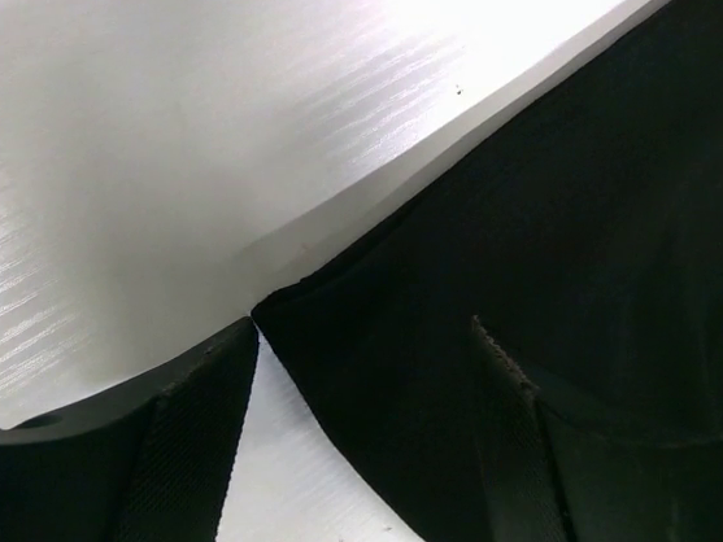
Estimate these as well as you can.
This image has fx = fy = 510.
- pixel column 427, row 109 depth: 15.2 cm
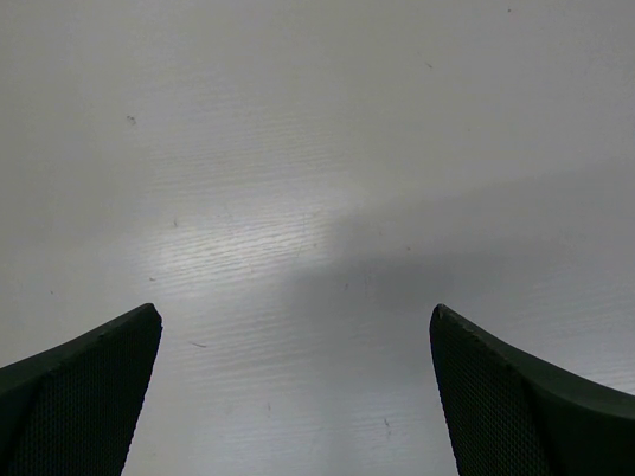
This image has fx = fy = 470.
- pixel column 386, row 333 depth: 32.4 cm
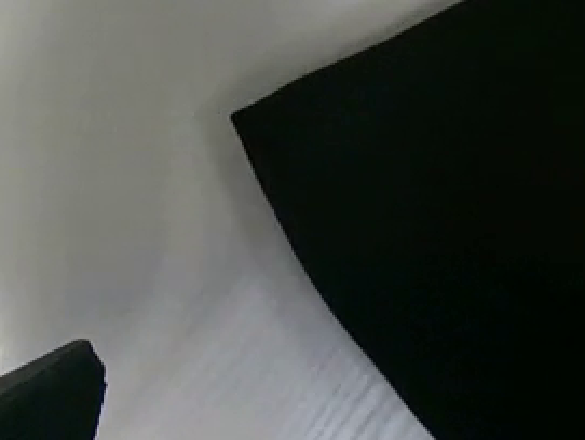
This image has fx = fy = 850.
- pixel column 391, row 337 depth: 21.7 cm
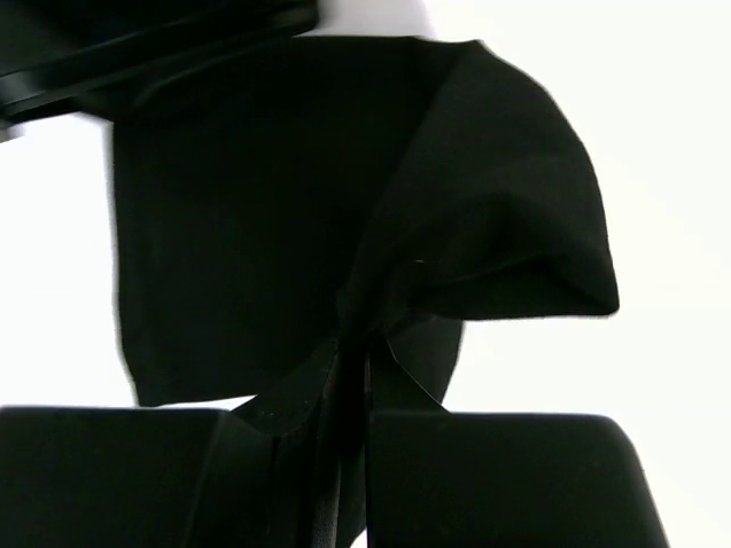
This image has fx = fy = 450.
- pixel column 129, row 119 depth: 20.7 cm
